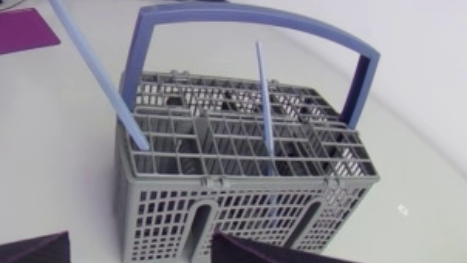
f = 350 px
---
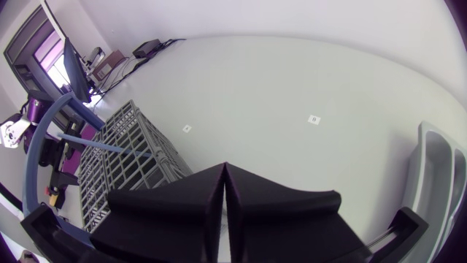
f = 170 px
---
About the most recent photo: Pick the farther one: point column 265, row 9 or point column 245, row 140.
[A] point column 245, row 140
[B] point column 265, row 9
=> B
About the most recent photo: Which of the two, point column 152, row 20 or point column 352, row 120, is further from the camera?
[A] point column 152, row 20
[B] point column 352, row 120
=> A
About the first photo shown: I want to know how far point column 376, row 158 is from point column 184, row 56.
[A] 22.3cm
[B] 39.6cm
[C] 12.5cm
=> B
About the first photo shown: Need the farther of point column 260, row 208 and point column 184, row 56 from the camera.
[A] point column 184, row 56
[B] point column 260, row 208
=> A
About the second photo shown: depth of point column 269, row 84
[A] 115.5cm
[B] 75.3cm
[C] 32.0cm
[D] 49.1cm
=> C
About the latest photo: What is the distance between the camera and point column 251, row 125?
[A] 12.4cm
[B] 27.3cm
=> B
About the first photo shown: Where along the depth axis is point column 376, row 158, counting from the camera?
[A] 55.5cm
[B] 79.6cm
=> A
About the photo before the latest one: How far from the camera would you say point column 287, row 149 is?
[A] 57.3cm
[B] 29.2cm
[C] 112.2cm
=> B
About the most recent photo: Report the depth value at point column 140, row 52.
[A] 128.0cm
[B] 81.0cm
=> B
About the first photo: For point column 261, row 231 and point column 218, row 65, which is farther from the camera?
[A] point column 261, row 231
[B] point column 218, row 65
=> B
